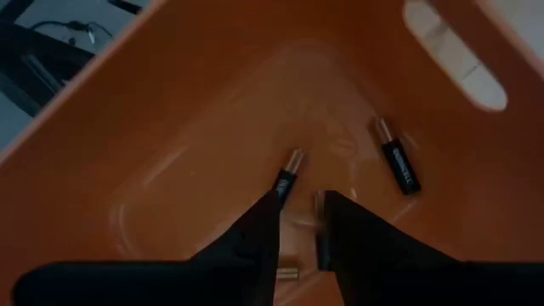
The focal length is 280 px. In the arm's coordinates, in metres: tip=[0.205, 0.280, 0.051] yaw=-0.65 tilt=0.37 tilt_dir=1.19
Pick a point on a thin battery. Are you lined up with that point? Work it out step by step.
Thin battery: pixel (286, 178)
Spot straight below the gripper: (300, 189)
Error right in the picture ~ -0.008 m
Error up in the picture ~ 0.008 m
Picture right, in the arm's axes = (cos(yaw), sin(yaw)) = (cos(-0.65), sin(-0.65)) = (0.796, -0.605)
Picture up, in the arm's axes = (-sin(yaw), cos(yaw)) = (0.605, 0.796)
Move = error right * picture right + error up * picture up = -0.008 * (0.796, -0.605) + 0.008 * (0.605, 0.796) = (-0.002, 0.011) m
Target = tip + move = (0.205, 0.280) + (-0.002, 0.011) = (0.203, 0.291) m
Length of the move = sqrt((-0.002)**2 + 0.011**2) = 0.011 m
Lined up (within 0.02 m)? 0.011 < 0.02, so yes
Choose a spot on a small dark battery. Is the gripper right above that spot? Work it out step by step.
Small dark battery: pixel (399, 164)
Spot straight below the gripper: (300, 189)
Error right in the picture ~ 0.053 m
Error up in the picture ~ 0.015 m
Picture right, in the arm's axes = (cos(yaw), sin(yaw)) = (cos(-0.65), sin(-0.65)) = (0.796, -0.605)
Picture up, in the arm's axes = (-sin(yaw), cos(yaw)) = (0.605, 0.796)
Move = error right * picture right + error up * picture up = 0.053 * (0.796, -0.605) + 0.015 * (0.605, 0.796) = (0.051, -0.020) m
Target = tip + move = (0.205, 0.280) + (0.051, -0.020) = (0.256, 0.260) m
Length of the move = sqrt(0.051**2 + (-0.020)**2) = 0.055 m
Lined up (within 0.02 m)? 0.055 >= 0.02, so no
